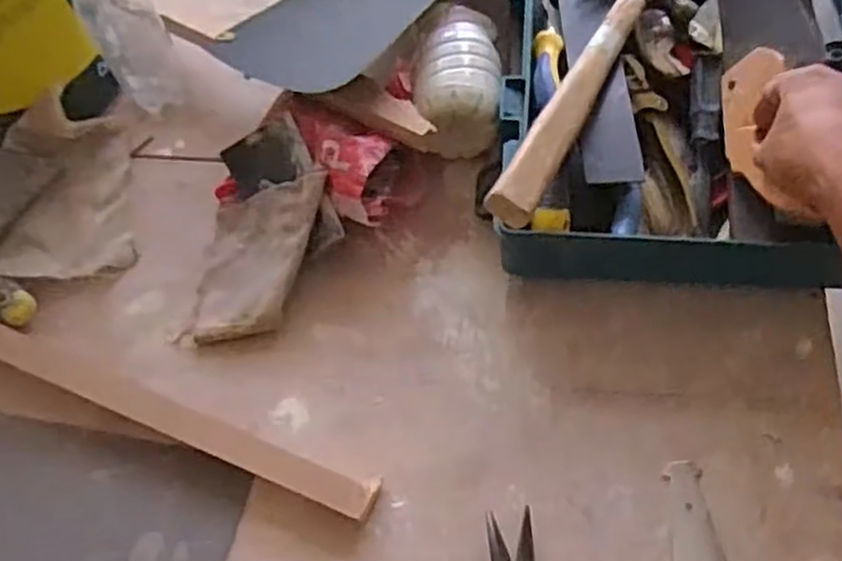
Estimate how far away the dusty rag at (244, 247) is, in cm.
59.4
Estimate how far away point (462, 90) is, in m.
0.623
